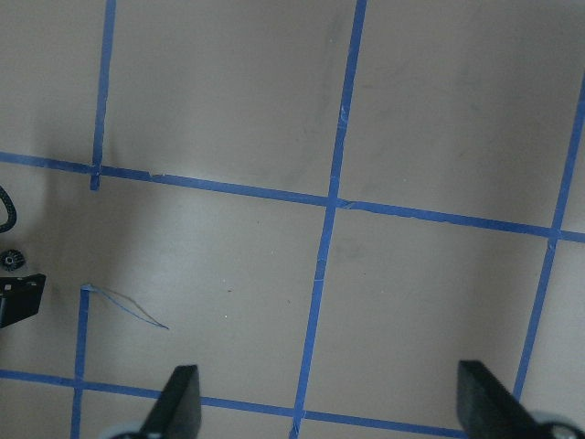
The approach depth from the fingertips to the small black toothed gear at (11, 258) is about 29 centimetres.
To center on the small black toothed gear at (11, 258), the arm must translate left.
